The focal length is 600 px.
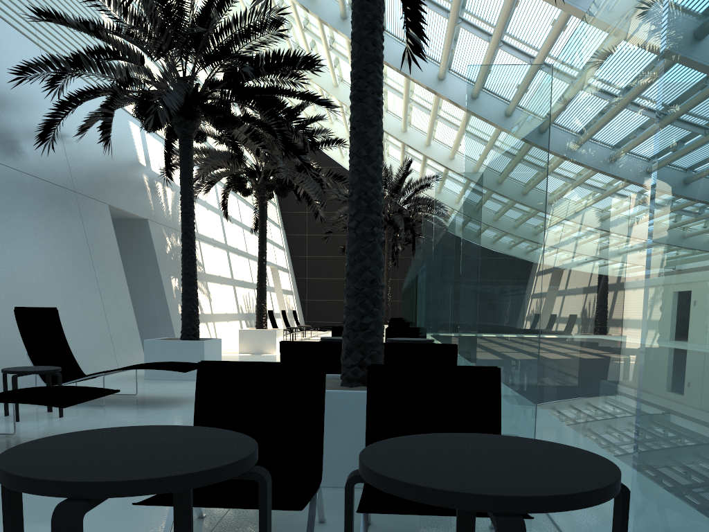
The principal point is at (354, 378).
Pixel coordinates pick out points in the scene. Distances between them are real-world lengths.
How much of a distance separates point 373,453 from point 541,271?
8.23 feet

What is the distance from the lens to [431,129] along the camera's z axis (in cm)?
1926

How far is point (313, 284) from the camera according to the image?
1363 inches

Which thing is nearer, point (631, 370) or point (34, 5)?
point (631, 370)

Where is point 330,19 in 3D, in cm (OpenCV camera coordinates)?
(-60, -902, 1519)

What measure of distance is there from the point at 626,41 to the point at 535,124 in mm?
1223

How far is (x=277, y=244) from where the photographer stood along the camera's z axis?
102ft

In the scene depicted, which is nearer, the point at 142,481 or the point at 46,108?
the point at 142,481

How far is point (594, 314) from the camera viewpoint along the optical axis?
9.08 feet

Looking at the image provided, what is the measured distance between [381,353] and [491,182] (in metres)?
1.38

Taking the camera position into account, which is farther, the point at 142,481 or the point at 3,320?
the point at 3,320

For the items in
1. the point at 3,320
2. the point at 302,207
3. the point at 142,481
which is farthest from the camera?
the point at 302,207

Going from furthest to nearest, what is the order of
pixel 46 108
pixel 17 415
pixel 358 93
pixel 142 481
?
1. pixel 46 108
2. pixel 17 415
3. pixel 358 93
4. pixel 142 481

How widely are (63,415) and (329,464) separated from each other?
3.87m

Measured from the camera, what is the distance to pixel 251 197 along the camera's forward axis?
2673 centimetres

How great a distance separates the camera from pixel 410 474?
4.78 feet

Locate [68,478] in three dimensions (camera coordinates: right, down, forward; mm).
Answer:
(-655, 229, 1384)

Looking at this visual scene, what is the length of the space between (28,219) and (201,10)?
4.17 meters

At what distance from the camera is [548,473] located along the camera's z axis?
58.5 inches

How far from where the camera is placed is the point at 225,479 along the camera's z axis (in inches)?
60.0

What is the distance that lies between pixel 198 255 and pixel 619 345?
16.2 meters

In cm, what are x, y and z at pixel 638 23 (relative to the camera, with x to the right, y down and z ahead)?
(110, -137, 233)

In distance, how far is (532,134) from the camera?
3.66m
